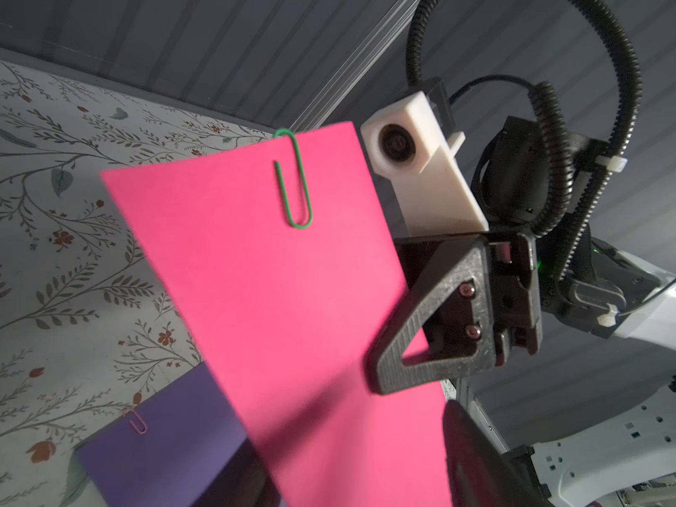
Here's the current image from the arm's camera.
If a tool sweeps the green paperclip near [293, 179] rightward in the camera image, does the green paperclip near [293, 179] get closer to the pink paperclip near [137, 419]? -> no
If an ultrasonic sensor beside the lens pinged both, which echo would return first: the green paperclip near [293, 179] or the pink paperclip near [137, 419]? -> the green paperclip
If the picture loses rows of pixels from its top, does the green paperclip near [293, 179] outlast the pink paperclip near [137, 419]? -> no
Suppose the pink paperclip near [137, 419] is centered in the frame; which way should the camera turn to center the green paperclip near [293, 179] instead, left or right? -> right
